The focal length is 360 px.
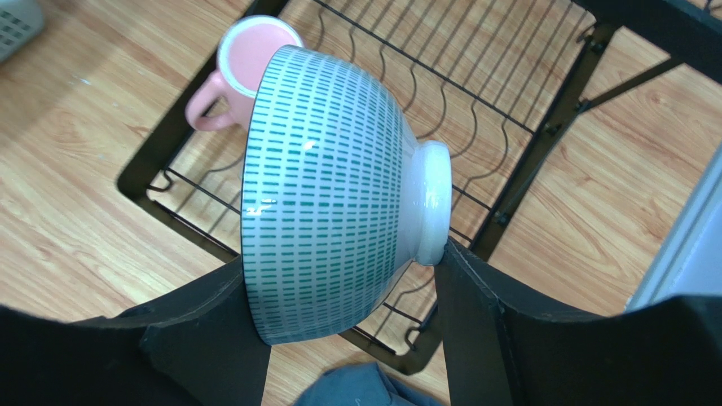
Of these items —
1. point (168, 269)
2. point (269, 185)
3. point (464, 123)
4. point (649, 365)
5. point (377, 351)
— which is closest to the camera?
point (649, 365)

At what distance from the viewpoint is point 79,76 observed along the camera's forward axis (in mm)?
362

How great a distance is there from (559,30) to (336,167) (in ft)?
1.35

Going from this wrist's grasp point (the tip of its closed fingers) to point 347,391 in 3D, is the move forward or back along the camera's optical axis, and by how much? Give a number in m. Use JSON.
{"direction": "forward", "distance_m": 0.175}

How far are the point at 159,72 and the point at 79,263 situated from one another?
20.2cm

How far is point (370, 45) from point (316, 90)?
1.023ft

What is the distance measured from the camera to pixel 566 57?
1.265ft

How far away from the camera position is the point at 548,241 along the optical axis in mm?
371

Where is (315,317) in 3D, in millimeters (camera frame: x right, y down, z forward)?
(-12, 34, 107)

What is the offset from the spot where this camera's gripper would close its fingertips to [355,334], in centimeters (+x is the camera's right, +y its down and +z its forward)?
(0.0, 10.4, 18.0)

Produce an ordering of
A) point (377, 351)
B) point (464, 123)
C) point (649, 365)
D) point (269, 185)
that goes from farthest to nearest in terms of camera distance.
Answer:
1. point (464, 123)
2. point (377, 351)
3. point (269, 185)
4. point (649, 365)

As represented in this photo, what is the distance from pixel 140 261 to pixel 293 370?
180mm

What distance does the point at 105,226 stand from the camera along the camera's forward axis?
0.35m

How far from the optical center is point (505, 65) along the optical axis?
15.11 inches

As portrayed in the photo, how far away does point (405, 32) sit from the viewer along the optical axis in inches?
15.13

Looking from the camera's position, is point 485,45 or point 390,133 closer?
point 390,133

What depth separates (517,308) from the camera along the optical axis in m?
0.07

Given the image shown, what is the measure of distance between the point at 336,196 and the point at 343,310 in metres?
0.04

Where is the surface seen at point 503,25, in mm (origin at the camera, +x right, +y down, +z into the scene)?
(160, -191, 391)

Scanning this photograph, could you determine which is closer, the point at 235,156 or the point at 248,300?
the point at 248,300

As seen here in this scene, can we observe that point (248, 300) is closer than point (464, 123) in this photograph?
Yes

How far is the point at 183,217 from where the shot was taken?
342mm

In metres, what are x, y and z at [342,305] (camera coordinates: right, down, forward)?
(-0.004, 0.031, 0.107)

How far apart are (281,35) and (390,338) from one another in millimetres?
274

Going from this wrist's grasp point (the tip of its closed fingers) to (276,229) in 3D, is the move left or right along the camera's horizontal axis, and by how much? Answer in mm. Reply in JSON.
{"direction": "left", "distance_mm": 20}

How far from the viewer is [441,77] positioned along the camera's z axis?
37.7 centimetres

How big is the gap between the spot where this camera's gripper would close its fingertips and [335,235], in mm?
54
